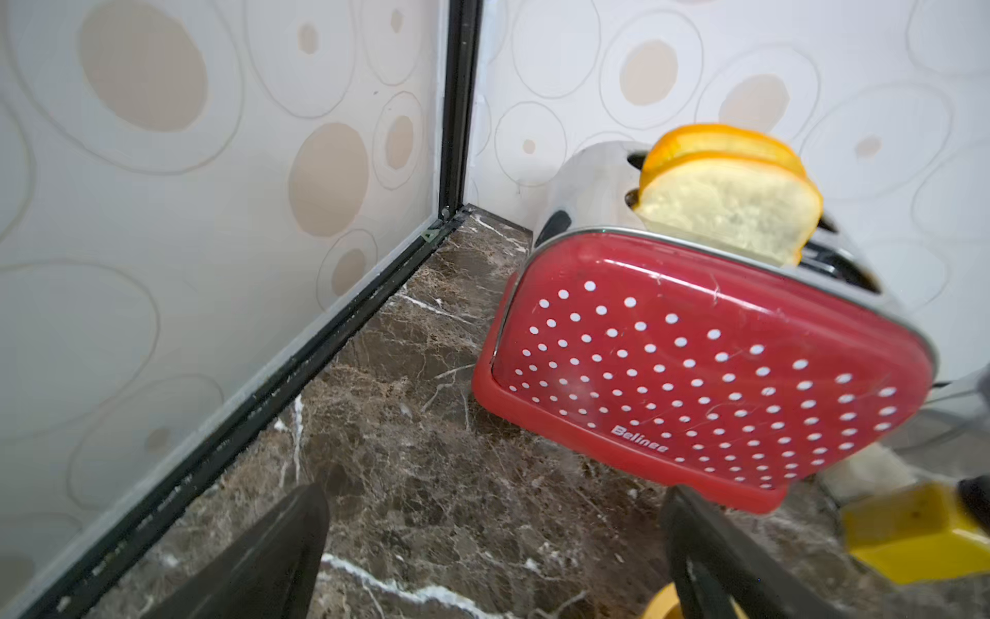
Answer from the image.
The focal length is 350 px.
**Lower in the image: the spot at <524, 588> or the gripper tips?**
the spot at <524, 588>

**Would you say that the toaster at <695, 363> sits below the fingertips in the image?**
no

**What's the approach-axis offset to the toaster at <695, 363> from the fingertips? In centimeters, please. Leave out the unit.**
10.9

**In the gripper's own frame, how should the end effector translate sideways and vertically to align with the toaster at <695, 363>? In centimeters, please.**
right 12.3, down 3.3

